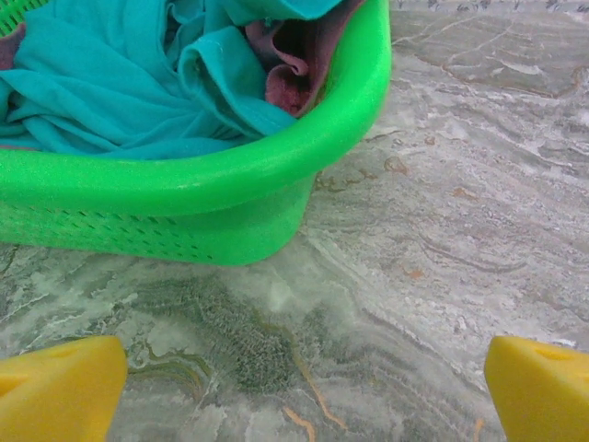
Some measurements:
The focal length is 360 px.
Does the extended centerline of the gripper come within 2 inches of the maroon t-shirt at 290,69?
Nope
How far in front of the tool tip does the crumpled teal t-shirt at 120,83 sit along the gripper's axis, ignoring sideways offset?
14.1 centimeters
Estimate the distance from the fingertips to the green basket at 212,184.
4.9 centimeters
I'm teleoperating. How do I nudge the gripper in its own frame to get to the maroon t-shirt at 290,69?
0.6 centimeters left / 6.4 centimeters up / 9.4 centimeters forward
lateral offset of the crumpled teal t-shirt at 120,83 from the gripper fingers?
10.2 centimeters left
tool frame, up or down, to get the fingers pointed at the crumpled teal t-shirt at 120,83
Up
